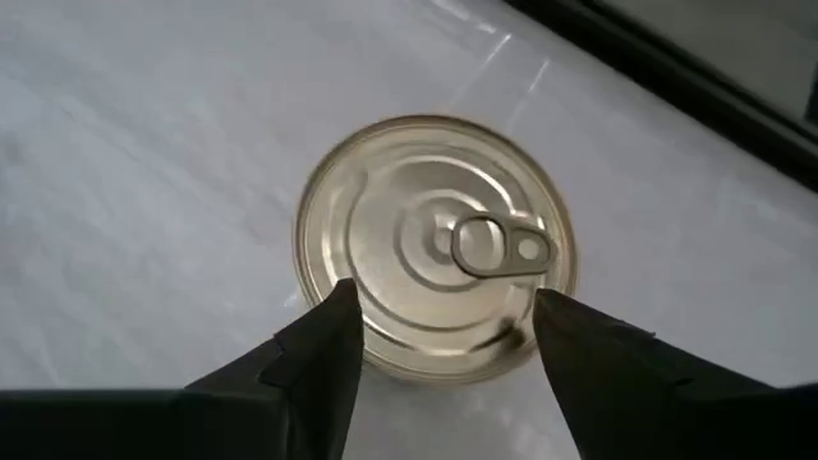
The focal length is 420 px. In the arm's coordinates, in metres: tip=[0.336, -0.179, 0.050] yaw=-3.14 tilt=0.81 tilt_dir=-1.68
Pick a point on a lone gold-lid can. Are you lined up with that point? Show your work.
Lone gold-lid can: at (435, 243)
Spot straight below the gripper: (443, 316)
Gap right in the picture ≈ -0.003 m
Gap up in the picture ≈ 0.022 m
Picture right, in the arm's axes = (cos(yaw), sin(yaw)) = (cos(-3.14), sin(-3.14)) = (-1.000, -0.002)
Picture up, in the arm's axes = (-sin(yaw), cos(yaw)) = (0.002, -1.000)
Move = gap right × picture right + gap up × picture up = -0.003 × (-1.000, -0.002) + 0.022 × (0.002, -1.000) = (0.003, -0.022) m
Goal = tip + move = (0.336, -0.179) + (0.003, -0.022) = (0.339, -0.201) m
Length of the move = √(0.003² + (-0.022)²) = 0.022 m
Lined up (within 0.02 m)? 0.022 ≥ 0.02, so no
